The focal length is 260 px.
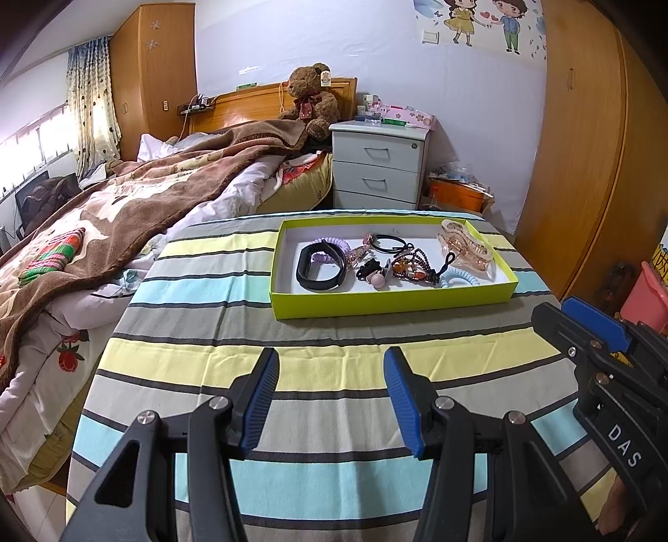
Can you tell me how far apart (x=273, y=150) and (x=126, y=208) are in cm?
58.9

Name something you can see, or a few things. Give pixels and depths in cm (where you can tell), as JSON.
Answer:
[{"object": "lilac coil hair tie", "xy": [342, 245]}, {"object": "counter", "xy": [317, 359], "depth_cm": 21.9}, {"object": "teddy bear", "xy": [311, 100], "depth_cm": 102.2}, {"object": "black band", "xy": [319, 269]}, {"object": "bed", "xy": [104, 217]}, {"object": "grey nightstand", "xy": [378, 165], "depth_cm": 97.9}]

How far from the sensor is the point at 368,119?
1.03 meters

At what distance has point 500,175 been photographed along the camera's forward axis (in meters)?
1.12

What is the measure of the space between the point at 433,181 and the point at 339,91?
28.70 inches

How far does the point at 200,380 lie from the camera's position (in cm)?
19.7

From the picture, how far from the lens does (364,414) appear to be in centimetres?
17.9

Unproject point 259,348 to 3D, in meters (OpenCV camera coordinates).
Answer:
(-0.065, 0.057, 0.225)

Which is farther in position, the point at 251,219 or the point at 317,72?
the point at 317,72

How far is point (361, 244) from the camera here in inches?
13.76

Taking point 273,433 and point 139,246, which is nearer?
point 273,433

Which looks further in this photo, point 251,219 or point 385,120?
point 385,120

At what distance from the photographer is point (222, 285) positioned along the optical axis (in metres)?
0.29

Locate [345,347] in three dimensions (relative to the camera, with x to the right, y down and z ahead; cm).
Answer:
(1.3, 5.4, 22.7)

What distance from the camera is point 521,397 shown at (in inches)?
6.78

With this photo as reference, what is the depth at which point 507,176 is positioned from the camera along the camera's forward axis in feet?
3.61

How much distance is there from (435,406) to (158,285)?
0.35 m

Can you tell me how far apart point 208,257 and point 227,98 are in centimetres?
183.5
